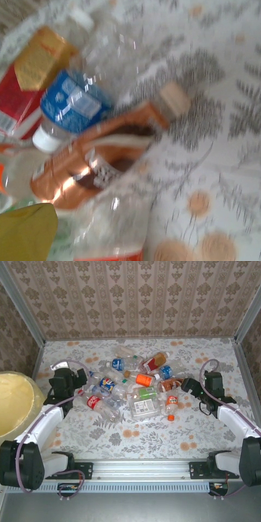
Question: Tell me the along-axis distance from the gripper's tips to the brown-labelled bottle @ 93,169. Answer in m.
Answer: 0.081 metres

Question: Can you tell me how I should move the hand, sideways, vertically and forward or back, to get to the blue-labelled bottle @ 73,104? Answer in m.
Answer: left 0.084 metres / up 0.007 metres / forward 0.131 metres

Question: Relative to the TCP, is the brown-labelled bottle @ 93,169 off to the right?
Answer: no

